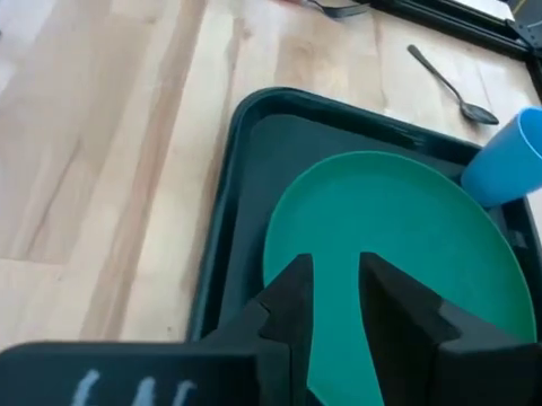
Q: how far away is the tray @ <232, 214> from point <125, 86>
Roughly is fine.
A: 7 in
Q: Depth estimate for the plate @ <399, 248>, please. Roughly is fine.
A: 13 in
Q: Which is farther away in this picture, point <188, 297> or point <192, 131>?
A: point <192, 131>
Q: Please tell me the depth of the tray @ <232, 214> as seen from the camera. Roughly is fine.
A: 12 in
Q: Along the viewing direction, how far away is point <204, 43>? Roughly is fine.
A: 16 in
